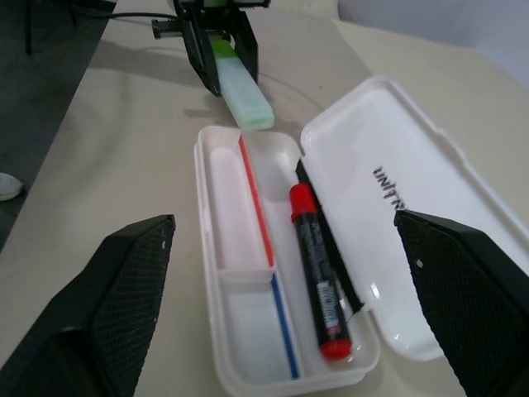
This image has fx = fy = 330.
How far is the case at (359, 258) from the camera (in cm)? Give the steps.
Actual size ≈ 18.3 cm
Edges: (317, 117), (384, 341)
Apparent size = √((384 - 317)² + (341 - 117)²) = 234 px
Distance from the camera = focal length · actual size / apparent size = 330 · 18.3 / 234 = 25.8 cm
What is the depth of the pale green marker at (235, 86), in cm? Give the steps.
Actual size ≈ 2.7 cm
Edges: (221, 94), (251, 78)
Apparent size = √((251 - 221)² + (94 - 78)²) = 34 px
Distance from the camera = focal length · actual size / apparent size = 330 · 2.7 / 34 = 26.2 cm
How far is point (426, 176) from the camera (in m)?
0.205
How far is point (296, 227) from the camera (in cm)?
23.5
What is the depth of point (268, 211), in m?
0.250
